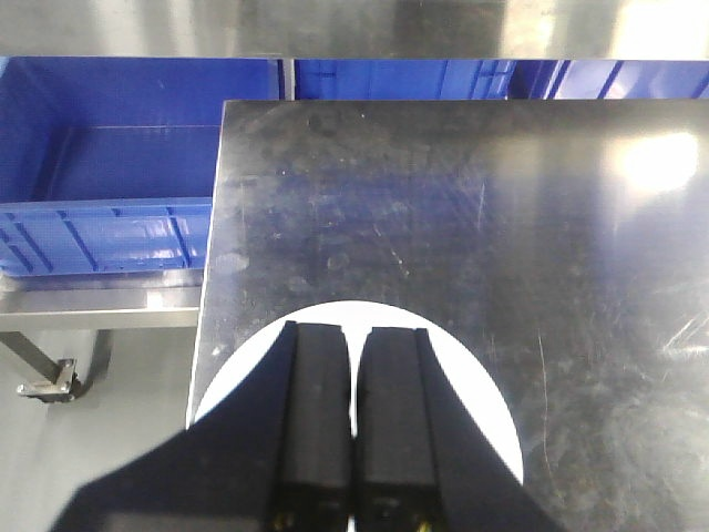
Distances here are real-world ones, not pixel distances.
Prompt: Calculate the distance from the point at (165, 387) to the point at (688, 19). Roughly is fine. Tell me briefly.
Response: Roughly 111 centimeters.

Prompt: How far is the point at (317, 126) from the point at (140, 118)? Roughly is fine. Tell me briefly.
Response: About 65 centimeters apart.

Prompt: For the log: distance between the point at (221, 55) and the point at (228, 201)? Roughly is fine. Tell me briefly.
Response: Just about 12 centimeters.

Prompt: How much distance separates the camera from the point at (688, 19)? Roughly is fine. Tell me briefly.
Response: 44 centimeters, roughly.

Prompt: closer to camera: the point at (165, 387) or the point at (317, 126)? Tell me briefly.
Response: The point at (317, 126) is closest.

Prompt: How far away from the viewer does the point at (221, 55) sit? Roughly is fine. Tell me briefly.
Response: Close to 44 centimeters.

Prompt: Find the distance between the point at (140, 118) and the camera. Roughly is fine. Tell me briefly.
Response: About 101 centimeters from the camera.

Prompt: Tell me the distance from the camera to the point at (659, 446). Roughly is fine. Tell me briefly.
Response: It's about 32 centimeters away.

